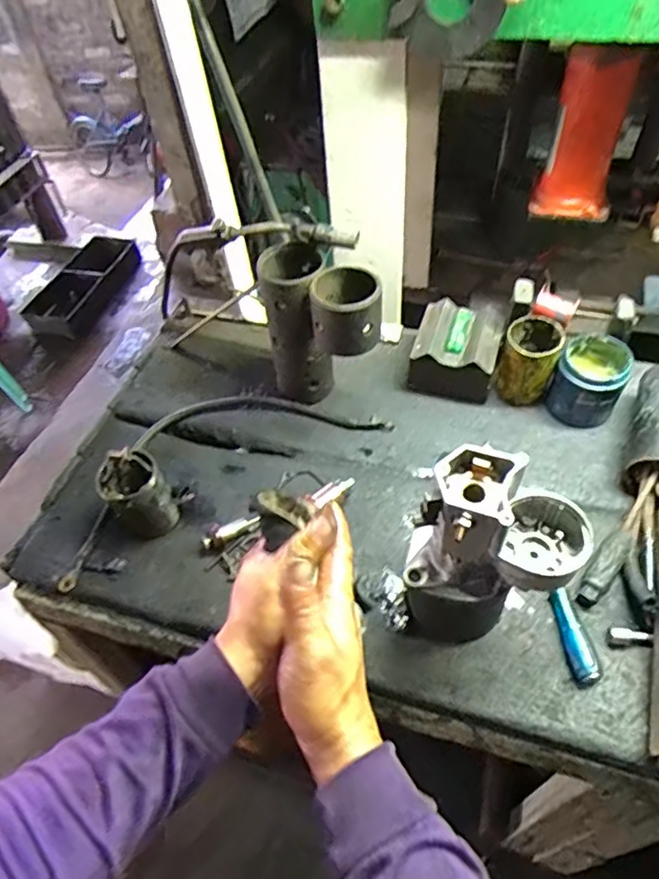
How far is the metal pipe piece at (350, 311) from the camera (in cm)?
74.2
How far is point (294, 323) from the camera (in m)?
0.789
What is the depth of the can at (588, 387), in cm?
81.5
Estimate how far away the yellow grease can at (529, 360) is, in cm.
83.0
